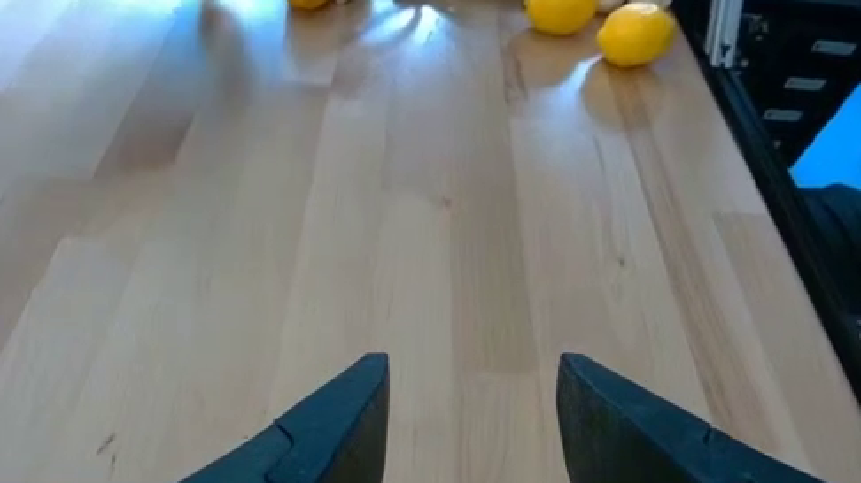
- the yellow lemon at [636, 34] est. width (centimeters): 6
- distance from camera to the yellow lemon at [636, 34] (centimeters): 48
